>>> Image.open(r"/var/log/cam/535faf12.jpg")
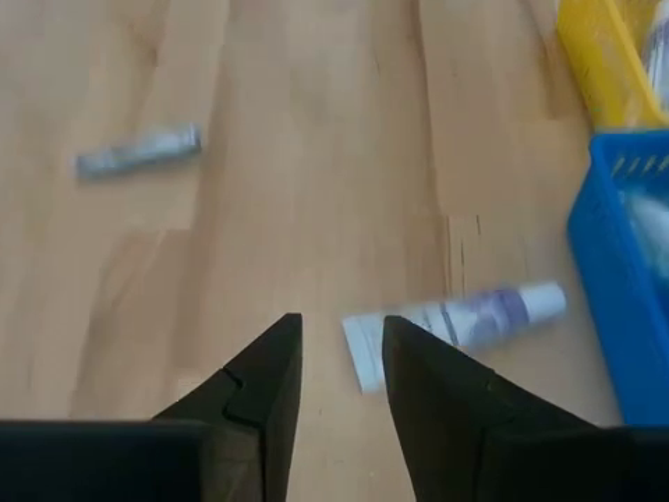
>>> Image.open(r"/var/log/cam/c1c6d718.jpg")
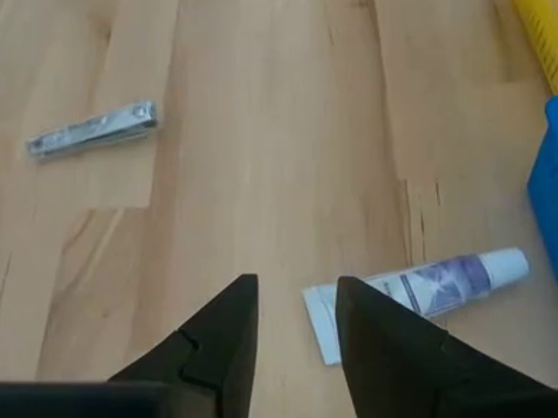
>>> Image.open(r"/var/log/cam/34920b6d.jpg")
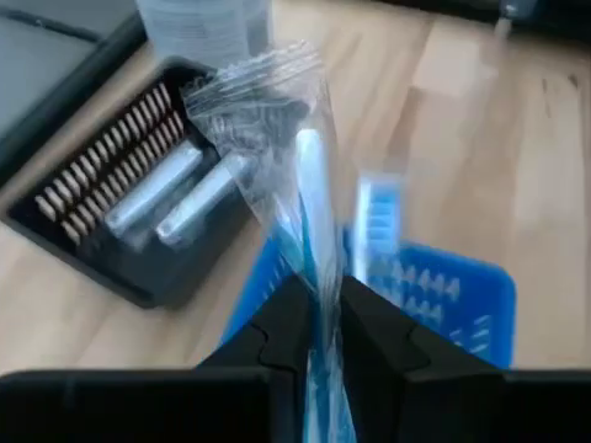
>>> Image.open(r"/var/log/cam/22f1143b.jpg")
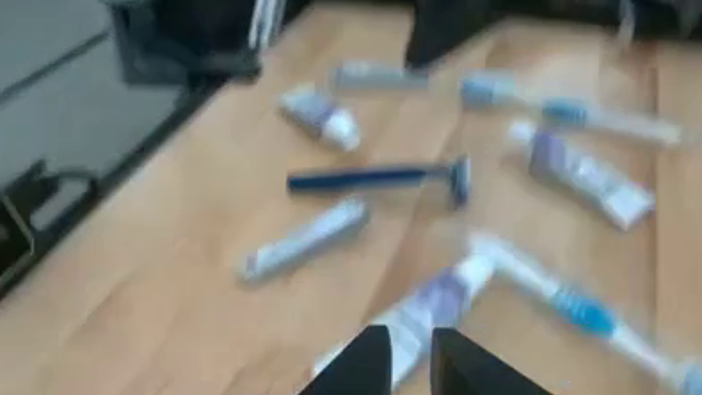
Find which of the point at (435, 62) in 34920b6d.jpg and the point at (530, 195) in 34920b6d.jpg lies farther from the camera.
The point at (435, 62) in 34920b6d.jpg.
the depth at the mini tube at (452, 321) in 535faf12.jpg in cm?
21.0 centimeters.
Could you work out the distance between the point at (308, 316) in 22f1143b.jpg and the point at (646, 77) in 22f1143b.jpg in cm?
34.6 centimeters.
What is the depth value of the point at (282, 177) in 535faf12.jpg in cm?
26.5 centimeters.
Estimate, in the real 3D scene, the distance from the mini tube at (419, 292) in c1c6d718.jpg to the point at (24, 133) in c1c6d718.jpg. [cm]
25.2 centimeters.
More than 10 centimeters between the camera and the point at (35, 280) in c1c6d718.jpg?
Yes.
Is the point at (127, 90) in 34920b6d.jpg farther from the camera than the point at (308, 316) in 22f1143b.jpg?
Yes.
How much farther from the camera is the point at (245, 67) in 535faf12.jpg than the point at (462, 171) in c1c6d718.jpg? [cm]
4.9 centimeters.
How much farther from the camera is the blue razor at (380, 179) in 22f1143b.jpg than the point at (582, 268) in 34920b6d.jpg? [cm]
12.6 centimeters.
